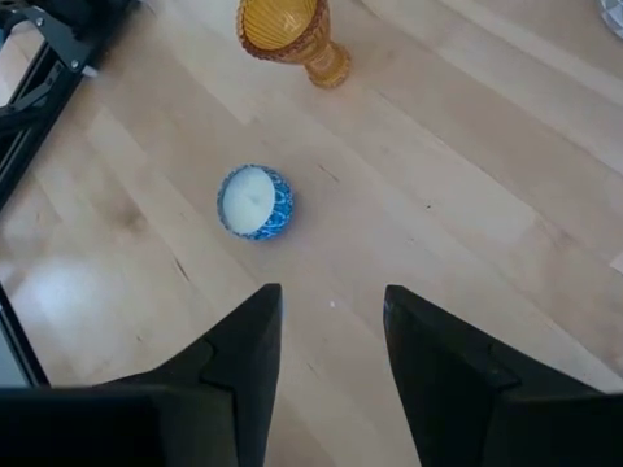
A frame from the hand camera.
Input: How far is the surface at [143, 200] from me, looking through this camera? (Unit: millimetres) Return JSON.
Output: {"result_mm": 441}
Input: Work out how far the surface at [205, 83] is from the camera's viewpoint. (Unit: millimetres) Return JSON.
Output: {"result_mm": 421}
Input: What depth does the camera see the surface at [518, 358] at? (Unit: millimetres) Return JSON.
Output: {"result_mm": 69}
Input: Can you estimate how far the surface at [445, 195] is from the surface at [205, 83]? (Unit: millimetres) Return JSON.
Output: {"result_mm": 263}
Input: Is the surface at [87, 328] nearer than 200 mm to the camera or not? Return JSON.
Output: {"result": false}
